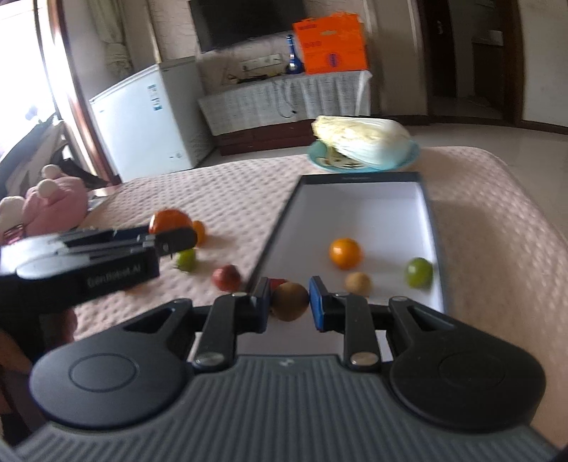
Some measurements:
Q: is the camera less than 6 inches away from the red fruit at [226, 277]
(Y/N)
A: N
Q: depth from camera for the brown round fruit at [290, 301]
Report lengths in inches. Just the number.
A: 4.8
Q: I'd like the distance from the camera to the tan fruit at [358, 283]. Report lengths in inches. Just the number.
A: 9.0
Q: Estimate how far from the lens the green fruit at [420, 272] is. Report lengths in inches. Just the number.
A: 8.7
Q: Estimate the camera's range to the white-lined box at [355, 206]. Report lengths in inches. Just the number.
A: 14.0
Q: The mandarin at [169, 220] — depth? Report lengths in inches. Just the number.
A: 8.0
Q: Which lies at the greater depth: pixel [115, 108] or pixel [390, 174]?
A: pixel [115, 108]
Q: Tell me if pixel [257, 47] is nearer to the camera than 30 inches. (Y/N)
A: N
